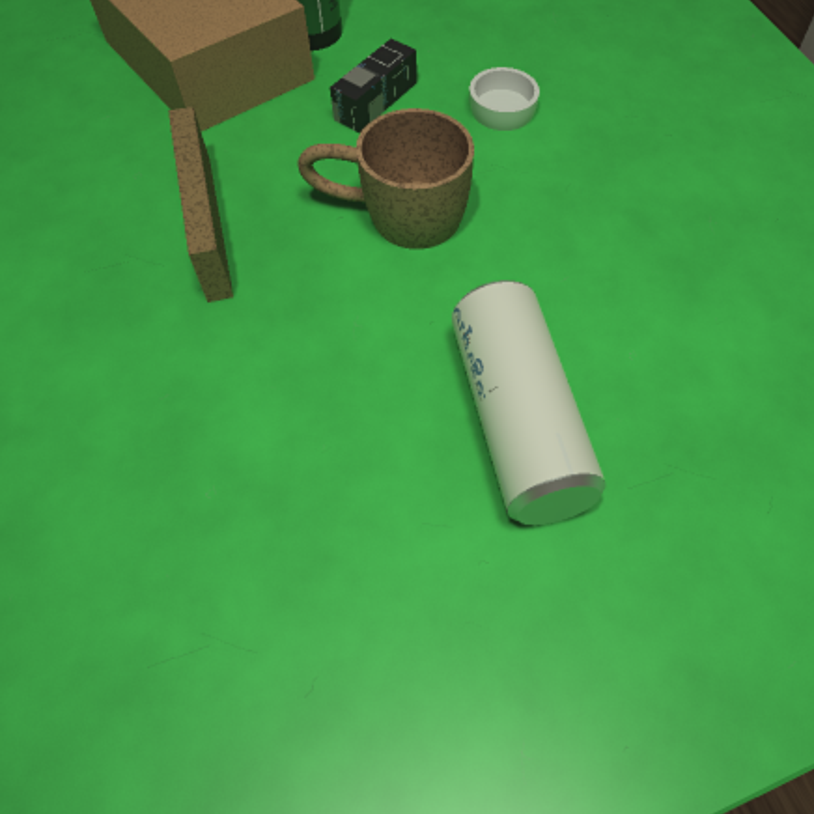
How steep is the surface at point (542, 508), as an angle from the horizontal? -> 90 degrees.
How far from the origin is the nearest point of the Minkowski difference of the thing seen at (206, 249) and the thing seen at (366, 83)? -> 3.9 in.
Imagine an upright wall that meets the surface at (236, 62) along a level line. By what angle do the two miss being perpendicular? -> 90 degrees.
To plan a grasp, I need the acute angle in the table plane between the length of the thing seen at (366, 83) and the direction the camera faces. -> 39 degrees.
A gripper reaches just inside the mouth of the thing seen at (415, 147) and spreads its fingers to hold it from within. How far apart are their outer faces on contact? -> 2.7 in.
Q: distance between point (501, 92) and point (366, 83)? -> 4.4 in.
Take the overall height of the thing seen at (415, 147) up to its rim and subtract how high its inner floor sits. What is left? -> 2.3 in.
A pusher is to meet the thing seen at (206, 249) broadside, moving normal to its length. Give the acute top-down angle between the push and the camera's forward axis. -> 75 degrees.
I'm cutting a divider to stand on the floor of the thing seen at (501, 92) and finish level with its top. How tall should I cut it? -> 0.7 in.
